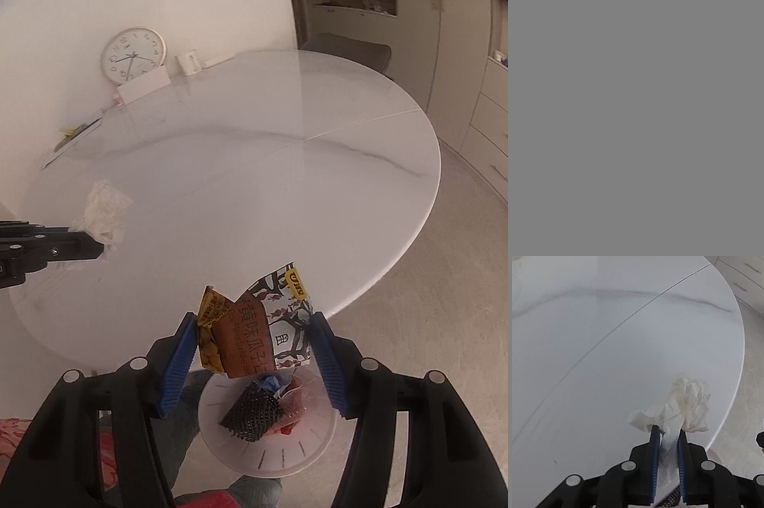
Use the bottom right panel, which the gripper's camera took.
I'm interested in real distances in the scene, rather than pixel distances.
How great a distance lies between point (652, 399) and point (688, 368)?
82 millimetres

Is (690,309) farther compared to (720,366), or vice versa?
(690,309)

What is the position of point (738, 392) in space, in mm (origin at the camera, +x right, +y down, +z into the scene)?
(723, 73, 1137)

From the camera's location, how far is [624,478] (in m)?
0.069

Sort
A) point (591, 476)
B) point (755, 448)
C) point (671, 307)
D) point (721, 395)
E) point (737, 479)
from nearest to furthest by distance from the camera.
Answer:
1. point (737, 479)
2. point (591, 476)
3. point (721, 395)
4. point (671, 307)
5. point (755, 448)

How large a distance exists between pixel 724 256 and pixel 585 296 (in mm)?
1863

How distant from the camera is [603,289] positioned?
347 mm

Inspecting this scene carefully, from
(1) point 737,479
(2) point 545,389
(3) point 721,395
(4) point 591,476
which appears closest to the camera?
(1) point 737,479

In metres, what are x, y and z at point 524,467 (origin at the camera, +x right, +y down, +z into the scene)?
(-0.163, 0.112, 0.188)

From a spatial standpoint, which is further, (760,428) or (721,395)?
(760,428)

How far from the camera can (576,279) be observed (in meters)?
0.358

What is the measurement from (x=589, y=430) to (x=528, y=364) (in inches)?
6.05

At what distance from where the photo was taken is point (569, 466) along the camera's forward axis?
0.199m

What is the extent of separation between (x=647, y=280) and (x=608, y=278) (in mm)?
94

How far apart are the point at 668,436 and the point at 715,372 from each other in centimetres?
21.6

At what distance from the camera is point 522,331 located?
0.280 metres

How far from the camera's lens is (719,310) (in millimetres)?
363

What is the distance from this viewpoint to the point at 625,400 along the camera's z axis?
246 mm

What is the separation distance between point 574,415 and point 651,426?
15.4 centimetres

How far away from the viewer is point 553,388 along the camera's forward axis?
242mm

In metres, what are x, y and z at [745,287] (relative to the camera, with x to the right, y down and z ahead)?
(1.134, -1.083, 1.495)

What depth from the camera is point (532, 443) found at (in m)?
0.205
